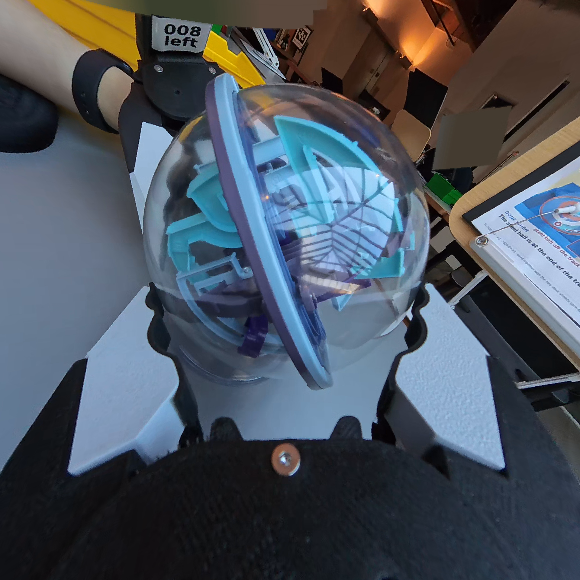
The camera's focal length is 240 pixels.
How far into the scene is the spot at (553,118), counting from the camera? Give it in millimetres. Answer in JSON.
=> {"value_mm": 3177}
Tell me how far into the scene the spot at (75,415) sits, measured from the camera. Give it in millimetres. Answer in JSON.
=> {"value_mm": 62}
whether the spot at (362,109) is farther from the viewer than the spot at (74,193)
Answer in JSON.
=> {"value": false}
